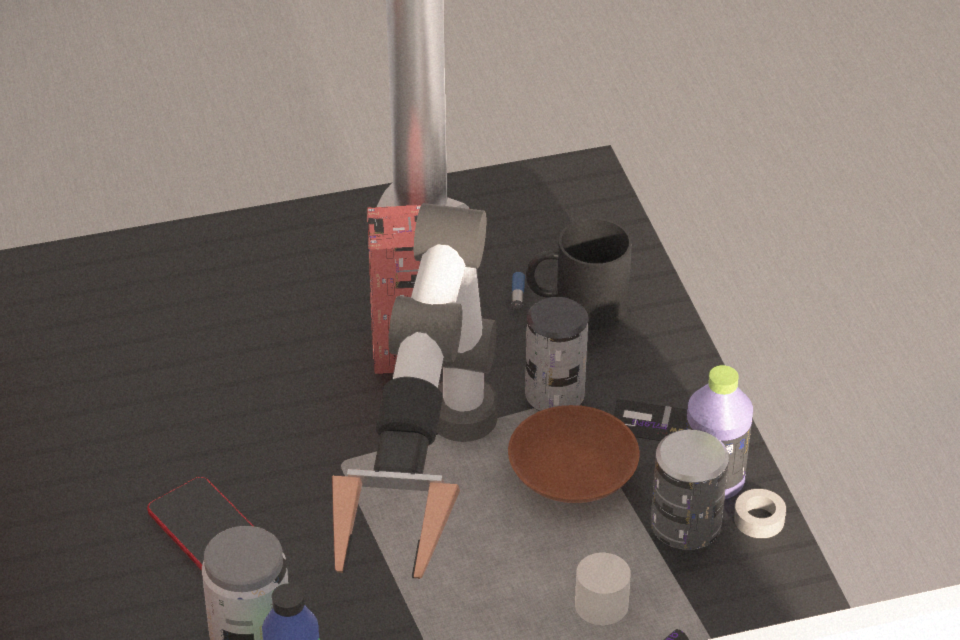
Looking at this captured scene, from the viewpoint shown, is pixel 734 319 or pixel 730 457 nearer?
pixel 730 457

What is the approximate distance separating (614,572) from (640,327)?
1.380ft

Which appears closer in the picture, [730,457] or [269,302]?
[730,457]

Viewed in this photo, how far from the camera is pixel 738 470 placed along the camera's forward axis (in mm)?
2431

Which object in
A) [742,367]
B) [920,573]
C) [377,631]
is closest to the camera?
[377,631]

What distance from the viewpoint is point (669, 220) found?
4057 millimetres

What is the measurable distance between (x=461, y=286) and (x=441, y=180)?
0.918 ft

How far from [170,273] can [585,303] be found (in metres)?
0.494

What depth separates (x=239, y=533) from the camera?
7.390 feet

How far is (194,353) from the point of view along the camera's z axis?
8.576 feet

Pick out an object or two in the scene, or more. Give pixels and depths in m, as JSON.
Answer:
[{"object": "jar", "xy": [241, 581], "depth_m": 2.207}, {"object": "can", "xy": [689, 489], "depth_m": 2.332}]

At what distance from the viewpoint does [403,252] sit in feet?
8.111

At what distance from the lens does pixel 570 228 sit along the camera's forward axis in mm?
2632

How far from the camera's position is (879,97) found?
14.184 ft

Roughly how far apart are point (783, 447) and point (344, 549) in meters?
1.647

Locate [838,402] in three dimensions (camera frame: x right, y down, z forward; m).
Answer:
(0.578, 0.133, 3.723)

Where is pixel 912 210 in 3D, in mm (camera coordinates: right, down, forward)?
(764, -193, 4080)

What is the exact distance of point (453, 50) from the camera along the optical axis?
174.29 inches
